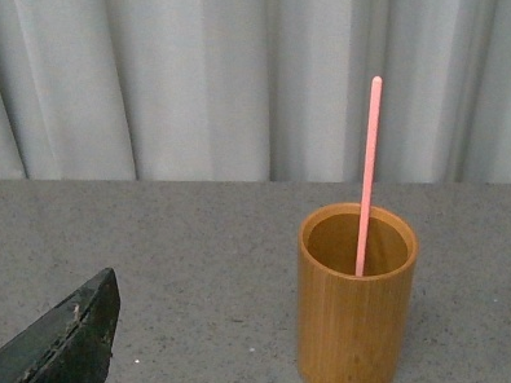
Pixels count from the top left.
is the gripper right of the salmon-pink chopstick @ <361, 228>
Answer: no
How far ahead of the fingertips is the salmon-pink chopstick @ <361, 228>, measured along the gripper's pointing direction? [mm]
Answer: 229 mm
